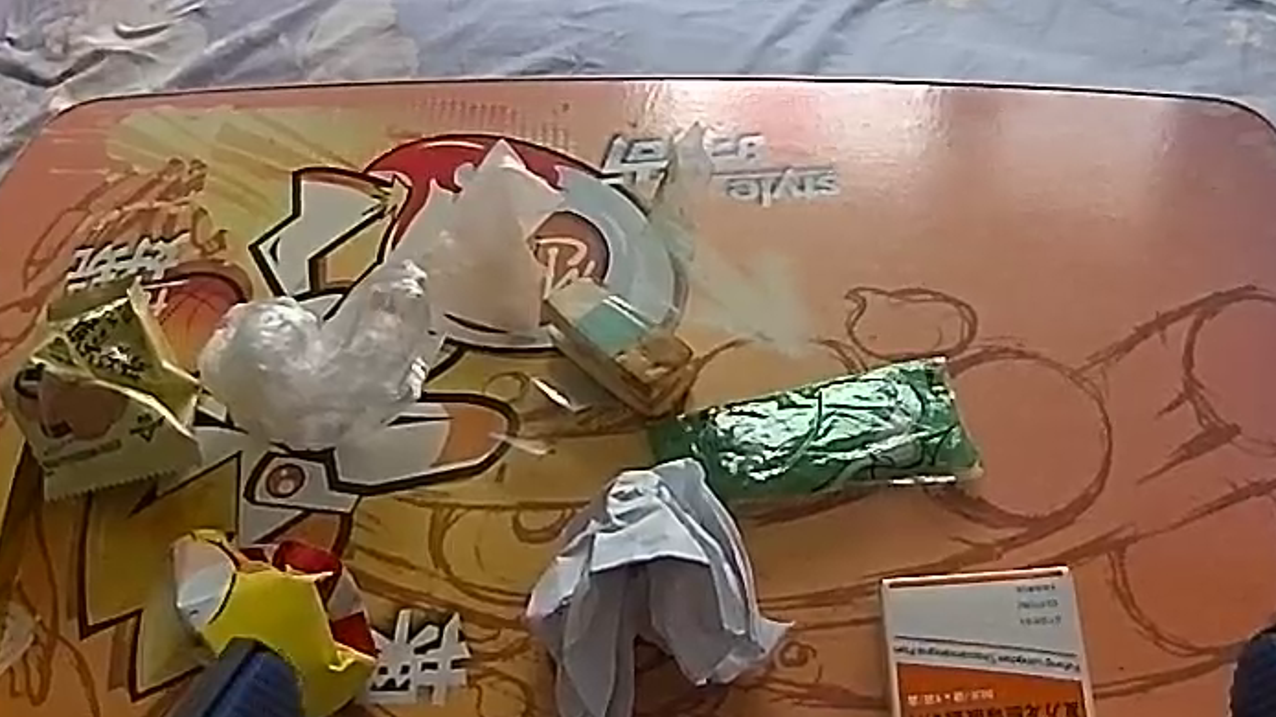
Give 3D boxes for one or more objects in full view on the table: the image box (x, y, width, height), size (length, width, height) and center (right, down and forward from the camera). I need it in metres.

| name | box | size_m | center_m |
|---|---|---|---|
| clear crumpled plastic bag | [197, 256, 242, 196] | [0.077, 0.033, 0.042] | [-0.096, 0.005, 0.341] |

